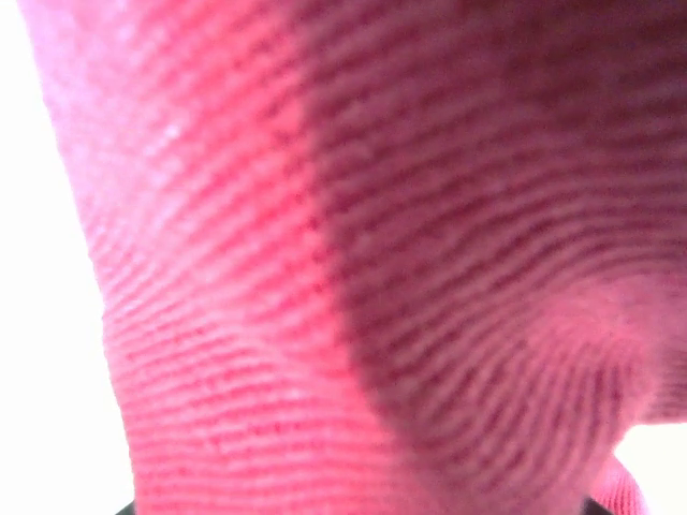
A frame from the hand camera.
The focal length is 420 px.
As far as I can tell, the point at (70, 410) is 125 mm from the camera.
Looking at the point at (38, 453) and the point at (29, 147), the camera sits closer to the point at (29, 147).
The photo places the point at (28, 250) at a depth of 101 mm.
